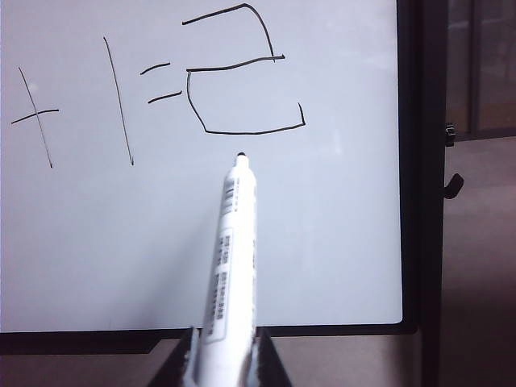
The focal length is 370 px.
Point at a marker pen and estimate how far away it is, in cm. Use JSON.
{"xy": [228, 330], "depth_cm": 9.6}
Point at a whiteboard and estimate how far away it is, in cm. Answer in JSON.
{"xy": [108, 237], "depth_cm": 44.8}
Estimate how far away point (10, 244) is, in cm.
47.3
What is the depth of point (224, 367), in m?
0.09
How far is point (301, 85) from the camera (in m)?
0.34
